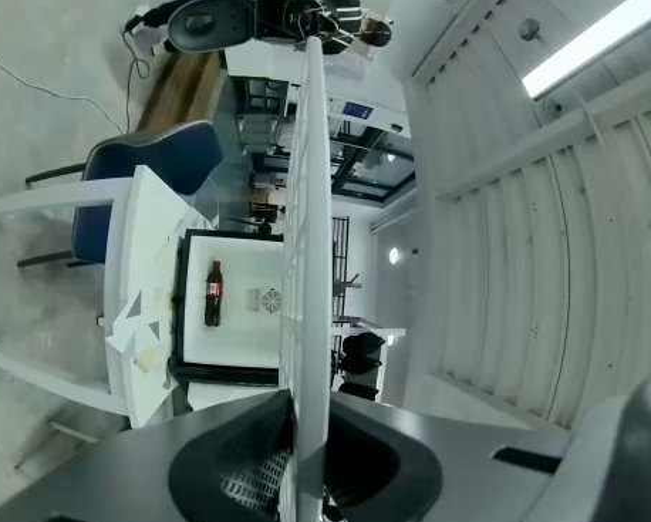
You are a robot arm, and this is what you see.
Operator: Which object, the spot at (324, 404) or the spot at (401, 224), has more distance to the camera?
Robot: The spot at (401, 224).
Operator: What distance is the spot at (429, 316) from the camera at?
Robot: 2.14 m.
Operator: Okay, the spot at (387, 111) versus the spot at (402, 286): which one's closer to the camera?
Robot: The spot at (387, 111).
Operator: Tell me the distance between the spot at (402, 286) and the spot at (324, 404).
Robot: 4.84 m.
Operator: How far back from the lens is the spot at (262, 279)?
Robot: 0.79 m.
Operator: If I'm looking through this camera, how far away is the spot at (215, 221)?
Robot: 2.59 m.
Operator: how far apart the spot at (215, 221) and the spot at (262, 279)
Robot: 2.25 m.
